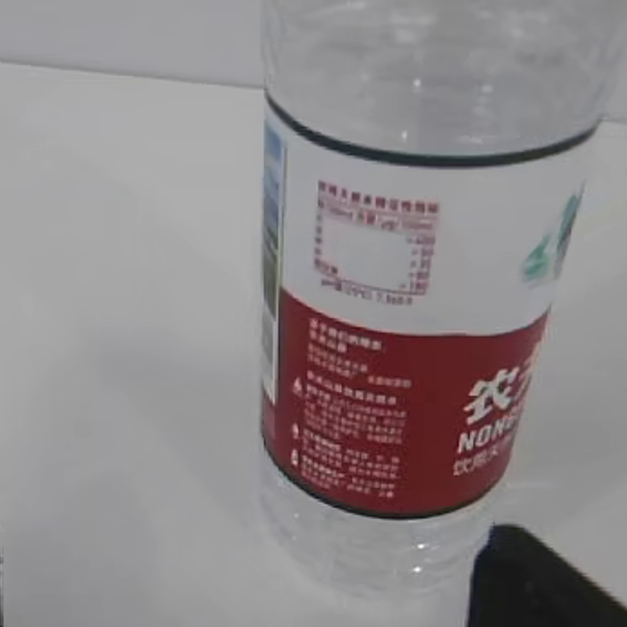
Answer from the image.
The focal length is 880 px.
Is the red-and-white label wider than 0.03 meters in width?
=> Yes.
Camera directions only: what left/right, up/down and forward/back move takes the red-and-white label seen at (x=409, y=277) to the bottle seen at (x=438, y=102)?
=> 0.001 meters to the right; 0.026 meters up; 0.019 meters back.
